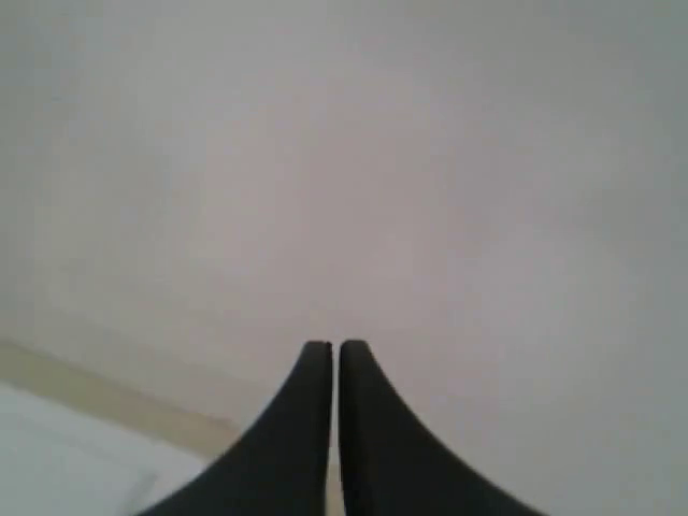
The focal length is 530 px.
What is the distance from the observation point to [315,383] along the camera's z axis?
0.316ft

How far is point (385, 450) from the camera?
0.074 m

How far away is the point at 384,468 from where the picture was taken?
7.0cm

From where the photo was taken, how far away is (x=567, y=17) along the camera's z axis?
34.8 cm

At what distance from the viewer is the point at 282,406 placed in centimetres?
8.8

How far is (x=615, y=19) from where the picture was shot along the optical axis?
13.57 inches

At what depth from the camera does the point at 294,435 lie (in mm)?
78
